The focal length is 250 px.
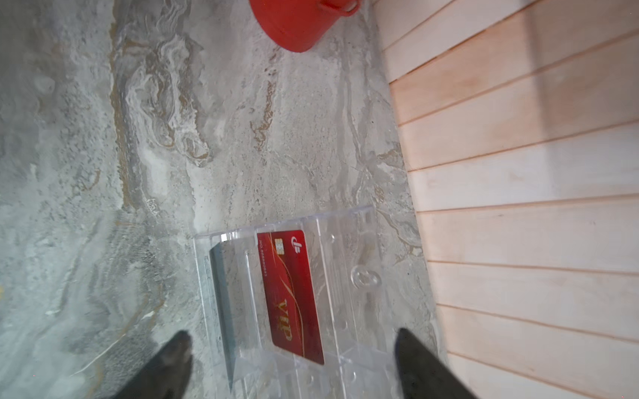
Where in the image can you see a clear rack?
[353,260]

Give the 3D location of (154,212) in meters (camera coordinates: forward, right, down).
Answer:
(0.177, -0.125, 0.009)

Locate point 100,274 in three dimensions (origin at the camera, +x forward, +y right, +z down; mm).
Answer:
(154, -147, 47)

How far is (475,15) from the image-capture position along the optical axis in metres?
0.334

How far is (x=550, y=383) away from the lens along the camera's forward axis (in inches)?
14.39

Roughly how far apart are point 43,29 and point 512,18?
0.442 metres

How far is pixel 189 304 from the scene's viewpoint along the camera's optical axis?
0.186 metres

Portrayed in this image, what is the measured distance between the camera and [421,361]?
81mm

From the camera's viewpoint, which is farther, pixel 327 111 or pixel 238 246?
pixel 327 111

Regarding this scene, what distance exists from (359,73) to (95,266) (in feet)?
1.120

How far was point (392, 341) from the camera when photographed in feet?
1.075

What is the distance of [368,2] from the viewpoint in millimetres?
376

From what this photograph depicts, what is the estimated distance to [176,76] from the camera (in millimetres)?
198

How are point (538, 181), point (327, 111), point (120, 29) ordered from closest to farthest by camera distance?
point (120, 29) < point (327, 111) < point (538, 181)

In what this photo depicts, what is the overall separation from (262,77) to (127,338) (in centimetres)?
23.4

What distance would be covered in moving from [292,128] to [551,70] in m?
0.288

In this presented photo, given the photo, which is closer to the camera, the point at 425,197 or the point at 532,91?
the point at 532,91

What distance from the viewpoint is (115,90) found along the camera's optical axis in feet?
0.558

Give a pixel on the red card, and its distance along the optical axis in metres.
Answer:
(291, 291), 0.178 metres
